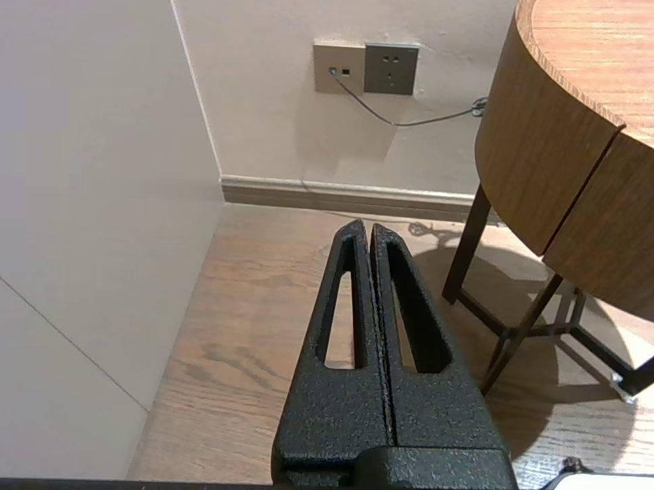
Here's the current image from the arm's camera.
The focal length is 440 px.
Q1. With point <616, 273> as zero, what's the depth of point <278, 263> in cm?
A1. 67.8 centimetres.

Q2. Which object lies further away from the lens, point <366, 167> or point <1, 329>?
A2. Point <366, 167>.

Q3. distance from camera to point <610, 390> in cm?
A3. 80.4 centimetres.

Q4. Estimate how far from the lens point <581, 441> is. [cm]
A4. 75.1 centimetres.

